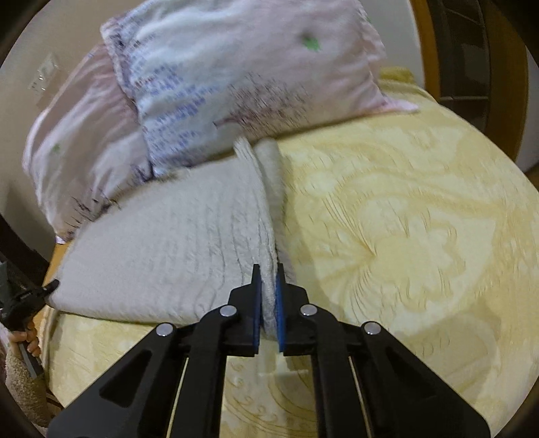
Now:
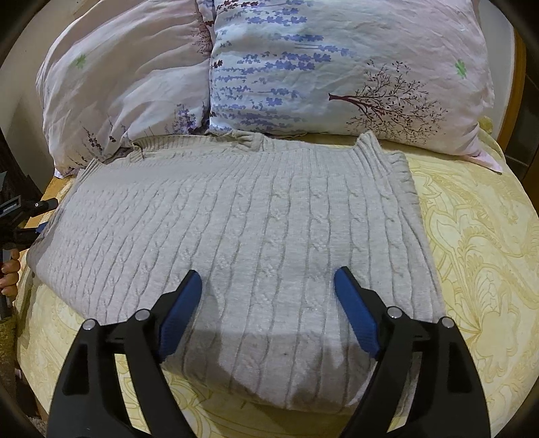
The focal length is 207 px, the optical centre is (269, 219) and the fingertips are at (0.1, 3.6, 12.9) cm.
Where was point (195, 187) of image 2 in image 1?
[155, 216]
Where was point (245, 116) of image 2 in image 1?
[171, 159]
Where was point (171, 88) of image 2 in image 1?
[123, 154]
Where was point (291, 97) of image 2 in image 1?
[192, 136]
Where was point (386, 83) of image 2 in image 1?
[248, 95]
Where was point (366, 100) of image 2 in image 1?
[240, 115]
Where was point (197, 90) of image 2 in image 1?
[140, 150]
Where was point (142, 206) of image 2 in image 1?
[127, 238]
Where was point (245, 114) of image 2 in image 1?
[170, 158]
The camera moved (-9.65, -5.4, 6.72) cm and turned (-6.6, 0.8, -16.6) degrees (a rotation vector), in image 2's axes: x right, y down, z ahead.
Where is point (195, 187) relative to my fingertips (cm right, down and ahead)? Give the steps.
Match in image 1: (155, 216)
Lens distortion: too large to triangulate
Depth by eye: about 16.9 cm
Right of the camera: about -6.4 cm
Down from the camera: about -2.8 cm
Offset = (right, down, depth) - fingertips = (-6.4, -2.8, 16.9) - (0.1, 3.6, 12.9) = (-6.5, -6.4, 4.0) cm
Would closing now pinch that exact spot? no
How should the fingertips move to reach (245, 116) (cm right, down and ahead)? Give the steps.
Match in image 1: (171, 159)
Lens distortion: too large to triangulate
Depth by eye: about 21.2 cm
Right of the camera: about -2.7 cm
Down from the camera: about -11.6 cm
Offset = (right, down, depth) - fingertips = (-2.7, -11.6, 21.2) - (0.1, 3.6, 12.9) = (-2.8, -15.2, 8.3) cm
Would closing now pinch that exact spot? no
